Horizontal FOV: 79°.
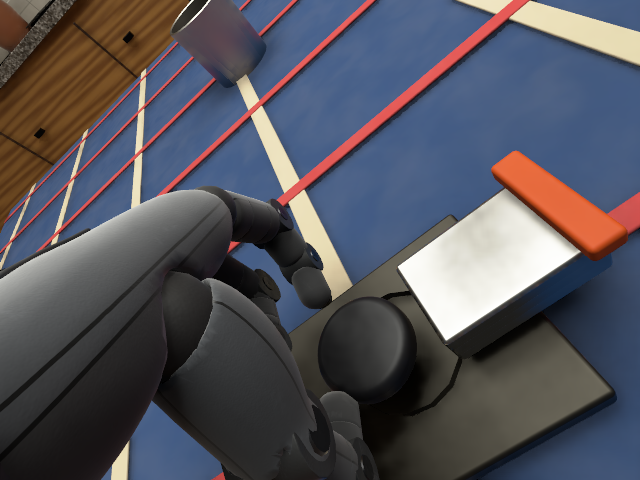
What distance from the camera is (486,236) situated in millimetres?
144

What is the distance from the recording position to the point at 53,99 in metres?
2.279

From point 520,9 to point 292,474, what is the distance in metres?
0.290

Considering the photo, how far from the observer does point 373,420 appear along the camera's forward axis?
0.548 ft

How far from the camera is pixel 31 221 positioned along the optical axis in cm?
74.0

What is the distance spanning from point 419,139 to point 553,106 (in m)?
0.074

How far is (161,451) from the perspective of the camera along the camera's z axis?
9.68 inches

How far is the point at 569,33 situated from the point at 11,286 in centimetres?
27.3

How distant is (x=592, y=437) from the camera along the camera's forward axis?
132 mm

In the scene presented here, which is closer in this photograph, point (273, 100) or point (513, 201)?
point (513, 201)

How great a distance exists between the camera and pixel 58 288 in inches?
2.55

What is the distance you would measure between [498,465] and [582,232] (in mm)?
87

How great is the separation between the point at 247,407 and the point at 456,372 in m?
0.100

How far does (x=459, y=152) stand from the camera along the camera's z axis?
225mm

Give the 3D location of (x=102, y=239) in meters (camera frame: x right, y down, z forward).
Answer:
(-0.045, 0.000, 0.081)

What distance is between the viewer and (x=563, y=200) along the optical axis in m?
0.126

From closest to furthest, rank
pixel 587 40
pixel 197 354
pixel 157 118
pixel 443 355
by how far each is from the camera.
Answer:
pixel 197 354 → pixel 443 355 → pixel 587 40 → pixel 157 118

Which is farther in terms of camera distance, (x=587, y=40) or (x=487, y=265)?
(x=587, y=40)

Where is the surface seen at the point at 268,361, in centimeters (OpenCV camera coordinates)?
(-1.2, 2.8, 8.9)

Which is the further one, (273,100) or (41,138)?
(41,138)

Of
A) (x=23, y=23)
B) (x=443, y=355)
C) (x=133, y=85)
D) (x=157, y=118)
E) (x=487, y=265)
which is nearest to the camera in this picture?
(x=487, y=265)

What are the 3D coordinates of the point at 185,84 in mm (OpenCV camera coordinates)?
(-209, -242, 610)

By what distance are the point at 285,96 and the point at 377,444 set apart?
1.072 feet
